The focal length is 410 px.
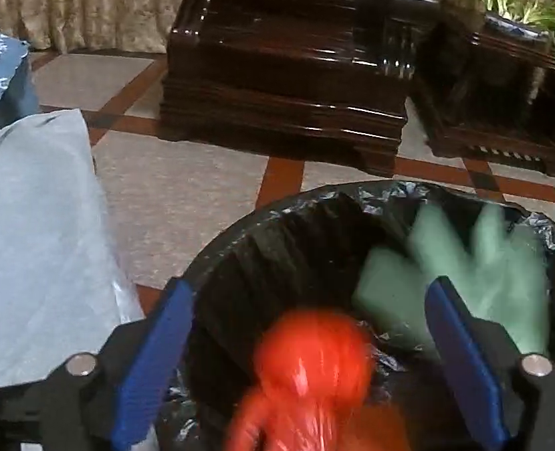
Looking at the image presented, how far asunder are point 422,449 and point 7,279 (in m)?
0.380

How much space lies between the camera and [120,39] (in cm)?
193.9

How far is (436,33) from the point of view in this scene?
1.497m

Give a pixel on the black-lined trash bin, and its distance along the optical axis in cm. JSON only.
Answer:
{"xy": [241, 239], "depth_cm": 30.6}

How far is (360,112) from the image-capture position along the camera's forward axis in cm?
118.5

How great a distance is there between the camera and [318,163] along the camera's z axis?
132.8 cm

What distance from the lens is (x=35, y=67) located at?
1771 mm

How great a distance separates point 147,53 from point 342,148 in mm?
1258

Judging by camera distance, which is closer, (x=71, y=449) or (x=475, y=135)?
(x=71, y=449)

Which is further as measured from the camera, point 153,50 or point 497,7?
point 153,50

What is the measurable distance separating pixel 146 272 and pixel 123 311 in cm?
70.0

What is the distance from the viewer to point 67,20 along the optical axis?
73.06 inches

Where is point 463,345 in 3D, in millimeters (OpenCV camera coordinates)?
(43, 30, 88)

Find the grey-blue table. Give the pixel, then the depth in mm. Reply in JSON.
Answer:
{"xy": [27, 199], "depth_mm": 336}

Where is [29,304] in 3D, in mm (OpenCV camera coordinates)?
(-182, 62, 260)

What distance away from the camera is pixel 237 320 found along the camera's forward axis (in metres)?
0.293

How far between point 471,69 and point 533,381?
142.5cm

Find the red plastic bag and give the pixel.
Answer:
(301,407)

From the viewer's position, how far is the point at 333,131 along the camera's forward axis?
1.232 m

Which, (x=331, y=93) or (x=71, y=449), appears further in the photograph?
(x=331, y=93)
